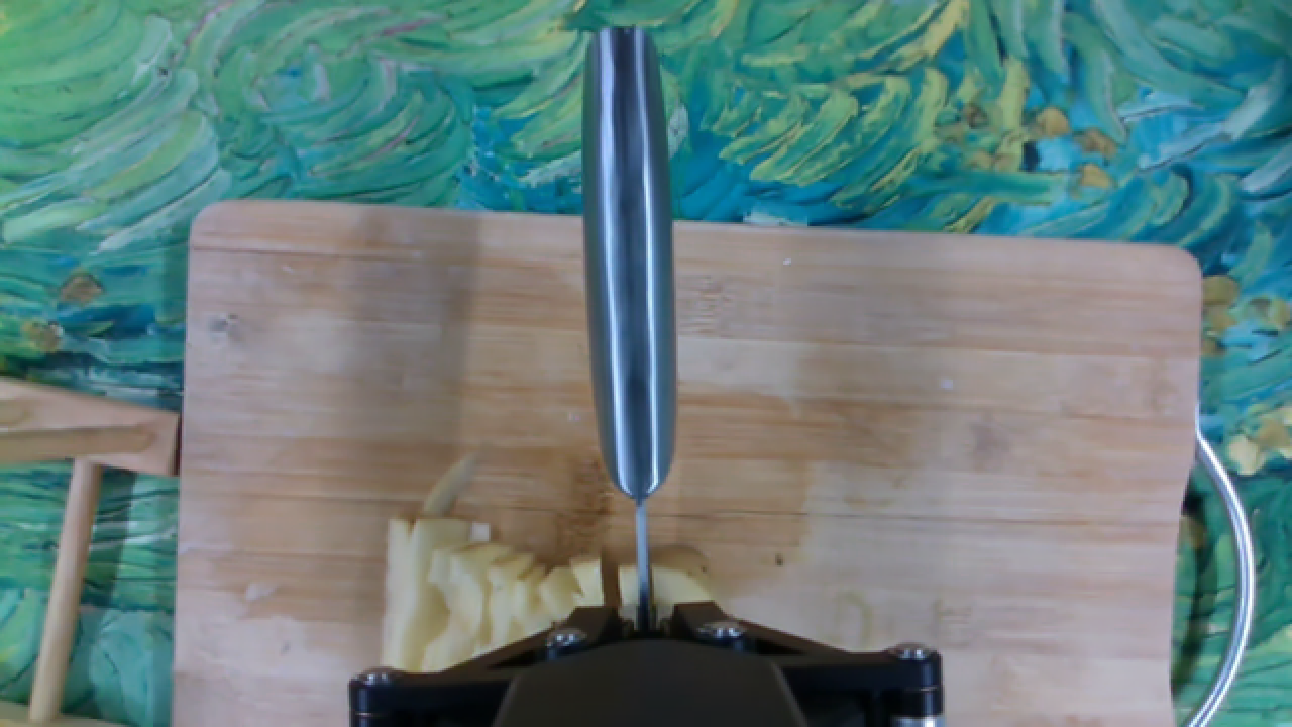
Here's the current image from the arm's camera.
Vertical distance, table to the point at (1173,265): 0.016m
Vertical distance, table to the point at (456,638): 0.029m
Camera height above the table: 0.323m
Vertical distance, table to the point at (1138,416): 0.015m
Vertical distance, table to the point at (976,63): 0.000m
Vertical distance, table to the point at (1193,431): 0.015m
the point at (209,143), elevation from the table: 0.000m
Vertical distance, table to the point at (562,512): 0.016m
